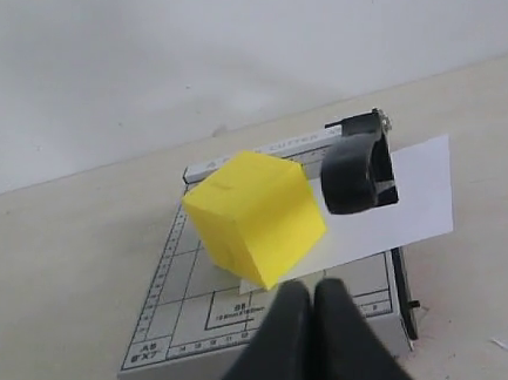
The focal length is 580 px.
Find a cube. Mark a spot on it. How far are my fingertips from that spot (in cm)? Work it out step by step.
Where the fingertips would meet: pixel (311, 319), depth ≈ 12.0 cm
Cube: pixel (254, 211), depth ≈ 35.4 cm
Ahead = object depth − fingertip depth = 35.4 − 12.0 = 23.4 cm
Right of the fingertips ≈ -3.6 cm
Down from the fingertips ≈ -0.4 cm
Total distance = √(ahead² + right² + down²) = √(23.4² + (-3.6)² + (-0.4)²) = 23.7 cm
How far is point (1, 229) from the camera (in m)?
0.678
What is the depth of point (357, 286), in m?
0.354
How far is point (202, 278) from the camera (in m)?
0.409
